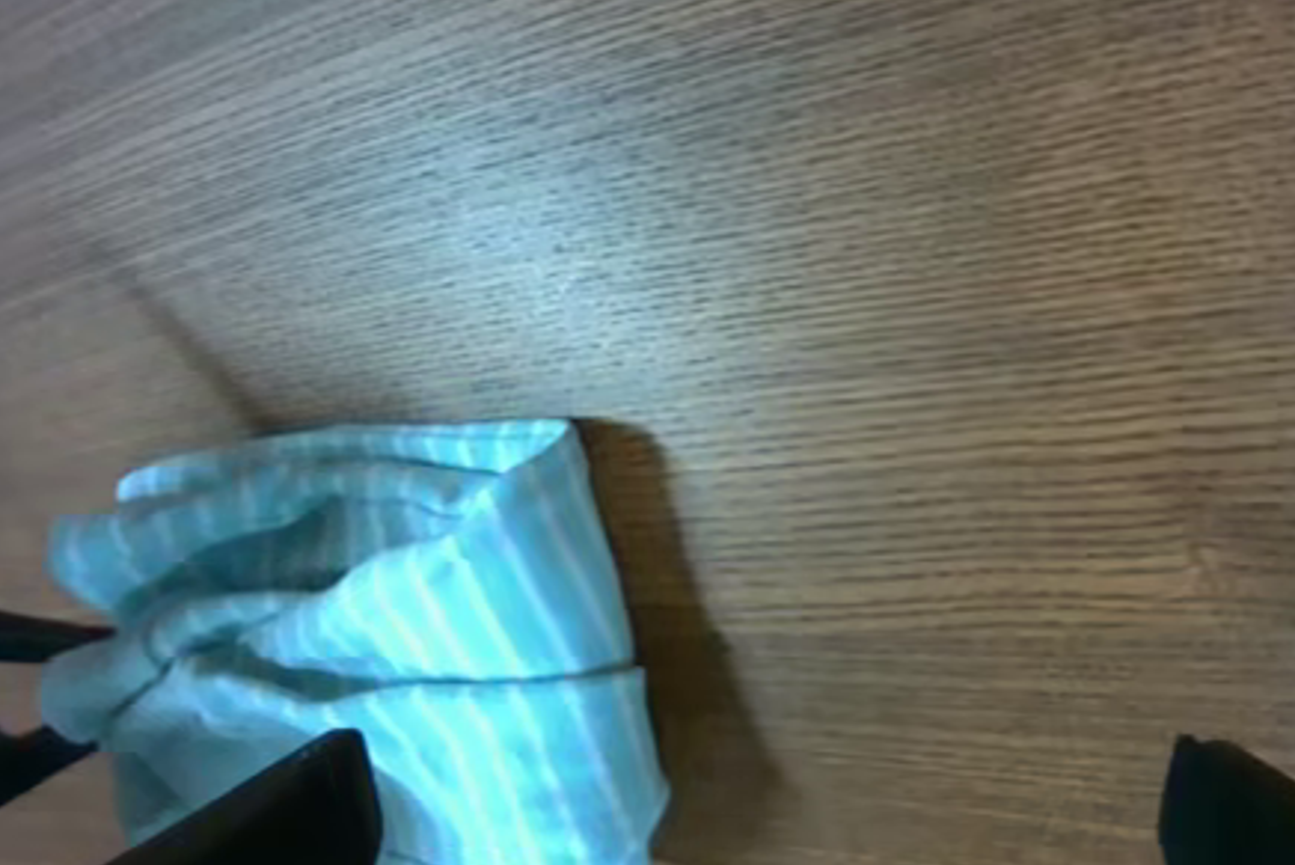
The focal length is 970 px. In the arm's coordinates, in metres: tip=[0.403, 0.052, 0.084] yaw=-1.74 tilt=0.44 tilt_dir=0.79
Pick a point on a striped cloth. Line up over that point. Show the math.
Striped cloth: at (316, 593)
Spot straight below the gripper: (975, 527)
Offset right in the picture ≈ -0.138 m
Offset up in the picture ≈ -0.023 m
Picture right, in the arm's axes = (cos(yaw), sin(yaw)) = (cos(-1.74), sin(-1.74)) = (-0.168, -0.986)
Picture up, in the arm's axes = (-sin(yaw), cos(yaw)) = (0.986, -0.168)
Move = offset right × picture right + offset up × picture up = -0.138 × (-0.168, -0.986) + (-0.023) × (0.986, -0.168) = (0.001, 0.140) m
Goal = tip + move = (0.403, 0.052) + (0.001, 0.140) = (0.404, 0.192) m
Length of the move = √(0.001² + 0.140²) = 0.140 m
Lined up before moving (within 0.02 m)? 0.140 ≥ 0.02, so no
